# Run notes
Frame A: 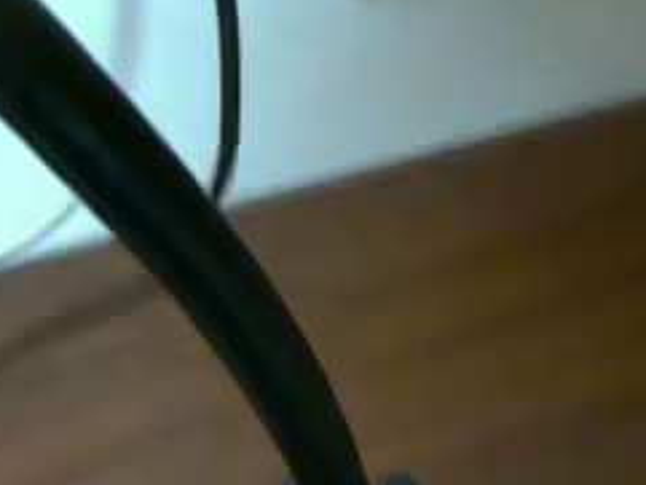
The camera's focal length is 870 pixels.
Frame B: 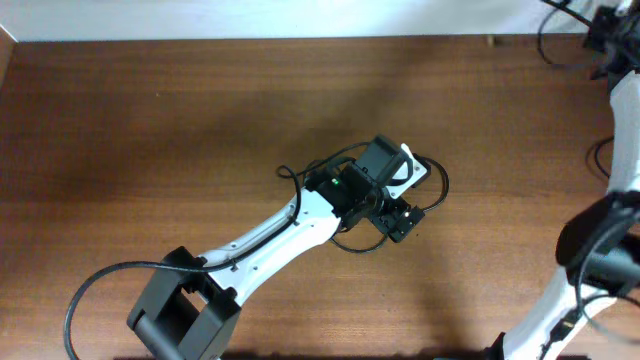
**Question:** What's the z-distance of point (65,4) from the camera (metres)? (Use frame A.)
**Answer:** 0.289 m

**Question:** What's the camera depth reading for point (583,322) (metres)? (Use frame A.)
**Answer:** 0.420 m

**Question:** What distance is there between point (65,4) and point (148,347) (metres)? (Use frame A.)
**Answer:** 0.162 m

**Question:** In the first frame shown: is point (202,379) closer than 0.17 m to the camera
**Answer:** nope

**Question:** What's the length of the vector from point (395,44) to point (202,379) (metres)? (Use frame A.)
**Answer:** 0.169 m

